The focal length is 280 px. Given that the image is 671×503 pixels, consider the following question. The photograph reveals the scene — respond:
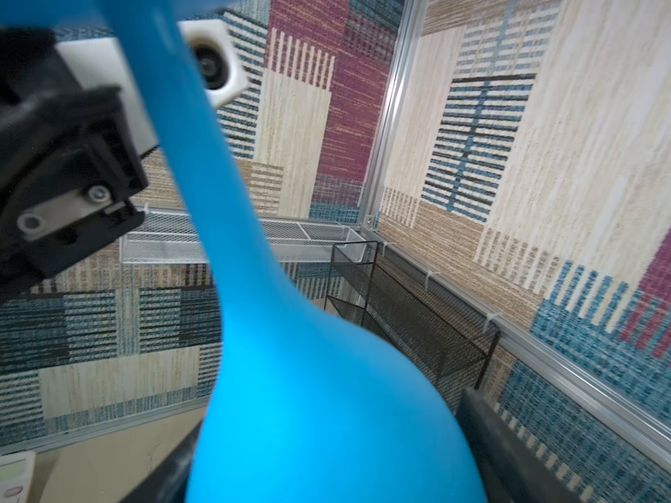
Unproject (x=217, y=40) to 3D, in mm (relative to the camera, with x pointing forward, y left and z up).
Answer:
(150, 61, 103)

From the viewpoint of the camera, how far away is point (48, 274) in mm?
125

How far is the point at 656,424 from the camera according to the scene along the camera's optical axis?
0.273 m

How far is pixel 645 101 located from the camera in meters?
0.294

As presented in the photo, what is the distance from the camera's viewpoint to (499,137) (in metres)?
0.439

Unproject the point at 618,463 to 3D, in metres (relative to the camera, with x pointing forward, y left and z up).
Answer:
(0.333, -0.352, -0.247)

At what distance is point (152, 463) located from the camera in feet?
1.733

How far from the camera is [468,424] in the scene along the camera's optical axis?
86 millimetres

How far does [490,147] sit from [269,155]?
40.8 centimetres

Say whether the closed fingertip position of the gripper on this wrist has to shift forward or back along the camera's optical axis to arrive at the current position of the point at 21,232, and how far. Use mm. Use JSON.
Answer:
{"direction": "forward", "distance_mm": 21}

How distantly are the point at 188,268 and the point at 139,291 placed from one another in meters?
0.091

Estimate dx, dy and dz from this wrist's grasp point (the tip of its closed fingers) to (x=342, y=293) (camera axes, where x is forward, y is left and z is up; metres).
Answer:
(0.719, -0.017, -0.063)

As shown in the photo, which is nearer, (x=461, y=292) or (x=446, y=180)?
(x=461, y=292)

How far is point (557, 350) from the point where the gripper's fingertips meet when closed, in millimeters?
408

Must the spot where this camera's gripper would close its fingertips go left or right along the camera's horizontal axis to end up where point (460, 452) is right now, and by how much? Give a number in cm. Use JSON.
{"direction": "right", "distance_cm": 2.4}

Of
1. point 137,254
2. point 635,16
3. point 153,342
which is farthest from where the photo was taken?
point 153,342

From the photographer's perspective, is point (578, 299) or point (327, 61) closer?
point (578, 299)

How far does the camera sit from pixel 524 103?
404 mm

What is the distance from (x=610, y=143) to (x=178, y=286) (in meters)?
0.730

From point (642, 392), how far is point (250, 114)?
685mm

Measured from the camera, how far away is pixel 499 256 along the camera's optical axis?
1.471 ft

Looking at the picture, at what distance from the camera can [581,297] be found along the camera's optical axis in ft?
1.167

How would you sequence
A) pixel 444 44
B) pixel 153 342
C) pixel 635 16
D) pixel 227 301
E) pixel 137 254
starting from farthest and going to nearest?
pixel 153 342, pixel 444 44, pixel 137 254, pixel 635 16, pixel 227 301

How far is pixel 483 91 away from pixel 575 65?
131 mm

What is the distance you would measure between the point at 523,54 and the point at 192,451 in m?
0.560

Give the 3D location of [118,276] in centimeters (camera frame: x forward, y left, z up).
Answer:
(53.9, 39.2, -4.1)

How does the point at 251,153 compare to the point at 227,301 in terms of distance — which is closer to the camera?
the point at 227,301
